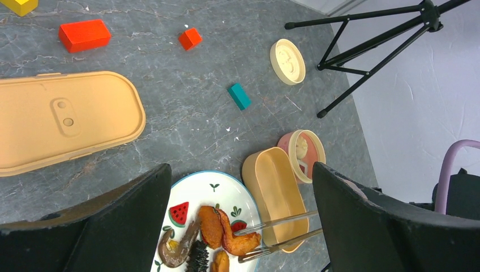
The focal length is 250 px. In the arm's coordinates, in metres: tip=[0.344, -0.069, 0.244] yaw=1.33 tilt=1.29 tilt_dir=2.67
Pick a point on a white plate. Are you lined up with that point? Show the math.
White plate: pixel (194, 190)
Going straight down, the gripper lands at: (132, 196)
Gap right in the picture ≈ 0.086 m
Gap up in the picture ≈ 0.013 m
Picture right, in the arm's axes = (cos(yaw), sin(yaw)) = (cos(1.33), sin(1.33)) = (0.238, 0.971)
Picture up, in the arm's axes = (-sin(yaw), cos(yaw)) = (-0.971, 0.238)
Move = gap right * picture right + gap up * picture up = 0.086 * (0.238, 0.971) + 0.013 * (-0.971, 0.238) = (0.008, 0.087) m
Target = tip + move = (0.344, -0.069) + (0.008, 0.087) = (0.352, 0.018) m
Distance to move = sqrt(0.008^2 + 0.087^2) = 0.087 m
Lined up (within 0.02 m)? 0.087 >= 0.02, so no
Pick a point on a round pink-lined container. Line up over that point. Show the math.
Round pink-lined container: pixel (300, 144)
Going straight down, the gripper lands at: (132, 196)
Gap right in the picture ≈ 0.325 m
Gap up in the picture ≈ 0.125 m
Picture right, in the arm's axes = (cos(yaw), sin(yaw)) = (cos(1.33), sin(1.33)) = (0.238, 0.971)
Picture up, in the arm's axes = (-sin(yaw), cos(yaw)) = (-0.971, 0.238)
Move = gap right * picture right + gap up * picture up = 0.325 * (0.238, 0.971) + 0.125 * (-0.971, 0.238) = (-0.044, 0.345) m
Target = tip + move = (0.344, -0.069) + (-0.044, 0.345) = (0.300, 0.276) m
Distance to move = sqrt((-0.044)^2 + 0.345^2) = 0.348 m
Lined up already (within 0.02 m)? 0.348 >= 0.02, so no
